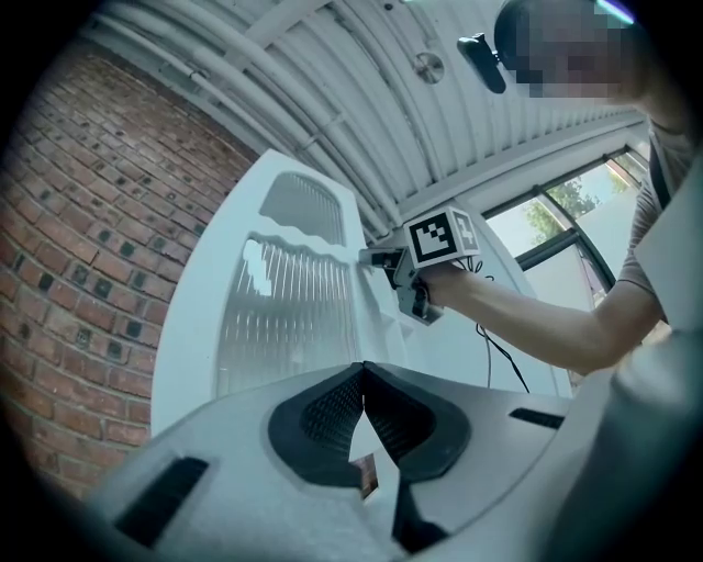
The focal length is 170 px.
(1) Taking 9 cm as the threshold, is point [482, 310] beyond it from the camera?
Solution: yes
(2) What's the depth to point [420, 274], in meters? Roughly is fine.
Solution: ~0.23 m
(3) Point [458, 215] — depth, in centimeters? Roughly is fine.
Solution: ~19 cm
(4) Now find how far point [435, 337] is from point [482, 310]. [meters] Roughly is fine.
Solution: ~1.05 m
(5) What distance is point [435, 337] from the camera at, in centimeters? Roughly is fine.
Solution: ~109 cm
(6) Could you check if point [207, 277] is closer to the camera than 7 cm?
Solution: no
